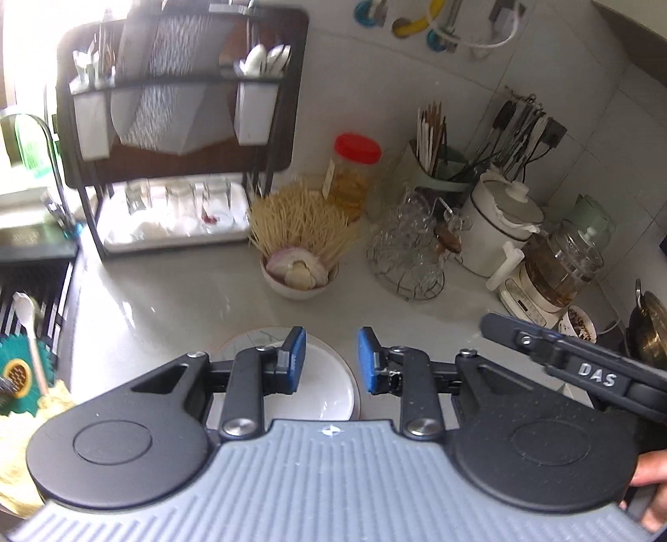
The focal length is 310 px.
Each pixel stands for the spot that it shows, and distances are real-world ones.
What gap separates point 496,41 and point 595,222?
1.998 ft

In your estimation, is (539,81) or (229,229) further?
(539,81)

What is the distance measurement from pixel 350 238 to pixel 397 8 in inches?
16.68

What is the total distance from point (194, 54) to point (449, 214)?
0.48 m

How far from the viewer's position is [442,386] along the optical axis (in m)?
0.09

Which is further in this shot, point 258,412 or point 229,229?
point 229,229

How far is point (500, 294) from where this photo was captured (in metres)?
0.61

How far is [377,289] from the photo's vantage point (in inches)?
21.53

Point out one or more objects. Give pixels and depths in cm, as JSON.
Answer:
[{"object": "black dish rack", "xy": [174, 137], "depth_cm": 35.4}, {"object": "red-lidded jar", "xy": [354, 176], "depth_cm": 57.8}, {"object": "white bowl", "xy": [297, 293], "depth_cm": 43.0}]

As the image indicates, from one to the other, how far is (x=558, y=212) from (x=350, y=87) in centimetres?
101.0

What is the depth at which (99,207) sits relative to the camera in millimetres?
403

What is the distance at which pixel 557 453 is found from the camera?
0.04 m

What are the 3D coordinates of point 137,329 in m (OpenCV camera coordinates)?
(-0.273, 0.095, 0.370)

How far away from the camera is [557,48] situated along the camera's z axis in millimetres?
506

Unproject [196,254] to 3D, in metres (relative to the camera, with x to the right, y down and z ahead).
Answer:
(-0.227, -0.014, 0.488)

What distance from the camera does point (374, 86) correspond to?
0.52 metres

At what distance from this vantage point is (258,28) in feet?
1.03

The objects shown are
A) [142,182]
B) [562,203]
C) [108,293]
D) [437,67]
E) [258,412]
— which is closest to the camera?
[258,412]
